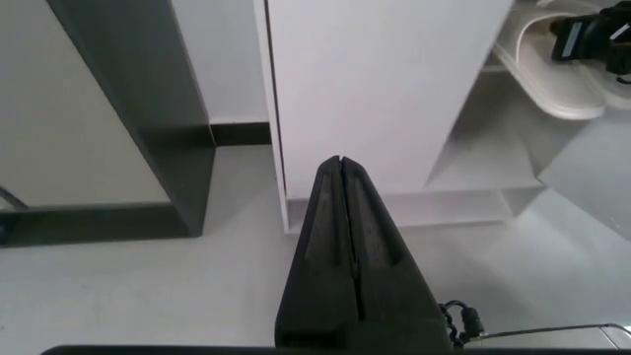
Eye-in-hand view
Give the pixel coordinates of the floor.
(148, 286)

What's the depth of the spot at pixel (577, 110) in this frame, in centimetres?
About 40.0 cm.

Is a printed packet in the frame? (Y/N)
N.

